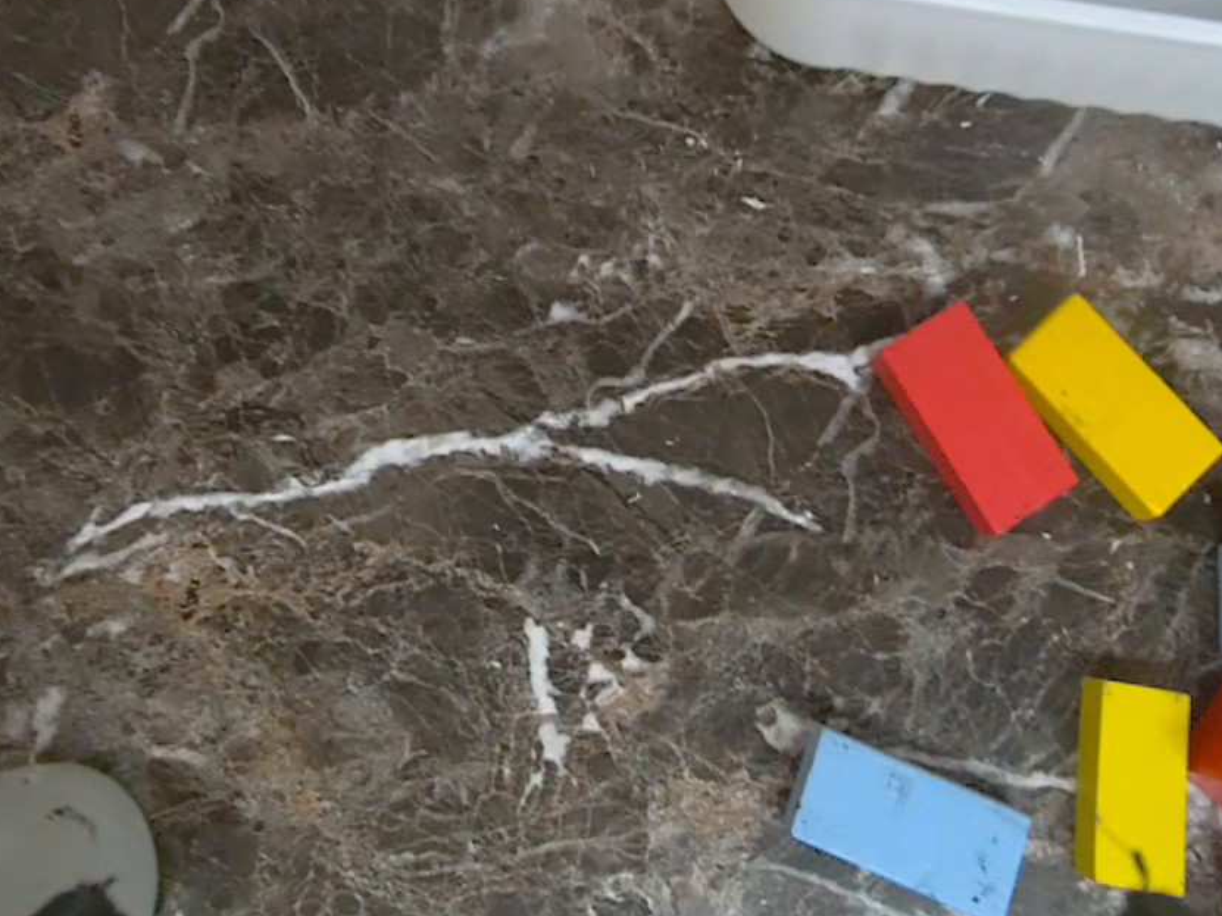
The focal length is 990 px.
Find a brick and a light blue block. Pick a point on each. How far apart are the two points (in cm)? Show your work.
Brick: pixel (1119, 416), depth ≈ 28.5 cm
Light blue block: pixel (924, 834), depth ≈ 26.7 cm
Difference in the image plane ≈ 12.2 cm
Depth difference = 28.5 - 26.7 = 1.8 cm
Distance = √(difference in the image plane² + depth difference²) = √(12.2² + 1.8²) = 12.3 cm
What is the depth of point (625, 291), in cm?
31.1
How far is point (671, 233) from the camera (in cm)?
31.4
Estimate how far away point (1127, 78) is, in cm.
28.3
